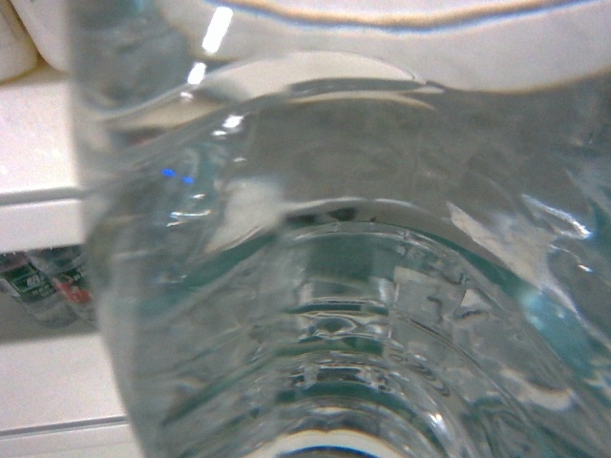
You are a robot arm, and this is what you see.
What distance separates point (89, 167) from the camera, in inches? 8.8 in.
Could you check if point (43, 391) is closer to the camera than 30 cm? no
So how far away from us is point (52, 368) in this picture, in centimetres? I'd estimate 48.5 cm.
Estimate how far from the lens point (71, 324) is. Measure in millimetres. It's 528 mm away.
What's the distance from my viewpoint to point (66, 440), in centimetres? 43.5 cm or so.
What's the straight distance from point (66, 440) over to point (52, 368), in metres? ~0.096 m
